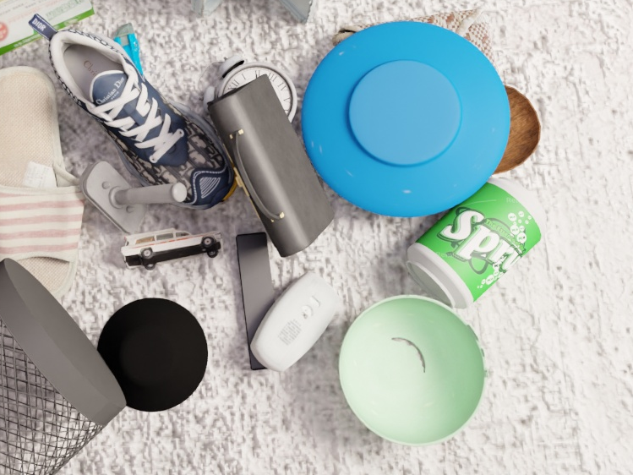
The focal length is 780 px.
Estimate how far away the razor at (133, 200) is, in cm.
82.4
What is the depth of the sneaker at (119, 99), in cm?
83.0
